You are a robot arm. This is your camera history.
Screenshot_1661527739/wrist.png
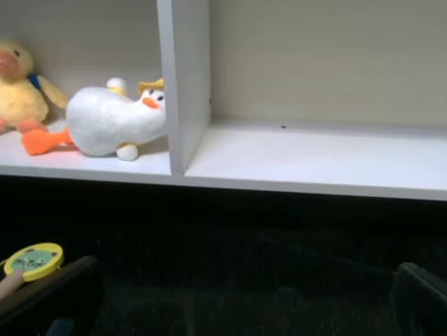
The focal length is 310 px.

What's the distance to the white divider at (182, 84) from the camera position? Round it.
30 cm.
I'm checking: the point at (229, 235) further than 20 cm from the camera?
Yep.
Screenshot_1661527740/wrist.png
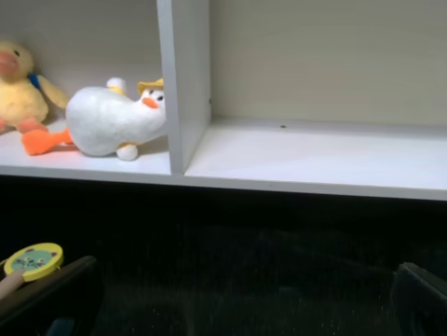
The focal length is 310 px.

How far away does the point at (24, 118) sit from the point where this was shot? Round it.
41 cm.
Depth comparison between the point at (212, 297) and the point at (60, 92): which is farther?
The point at (60, 92).
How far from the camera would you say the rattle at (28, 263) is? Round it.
31 cm.
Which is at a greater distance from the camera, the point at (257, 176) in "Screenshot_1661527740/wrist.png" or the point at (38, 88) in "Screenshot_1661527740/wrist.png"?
The point at (38, 88) in "Screenshot_1661527740/wrist.png".
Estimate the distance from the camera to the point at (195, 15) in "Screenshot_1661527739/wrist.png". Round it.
33 cm.
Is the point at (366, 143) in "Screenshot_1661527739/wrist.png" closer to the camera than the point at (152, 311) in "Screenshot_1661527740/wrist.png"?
Nope.
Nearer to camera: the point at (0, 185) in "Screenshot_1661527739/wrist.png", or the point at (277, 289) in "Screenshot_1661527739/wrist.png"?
The point at (277, 289) in "Screenshot_1661527739/wrist.png".
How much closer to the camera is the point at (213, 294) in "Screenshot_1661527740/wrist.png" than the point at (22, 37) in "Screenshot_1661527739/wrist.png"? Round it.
14 cm.
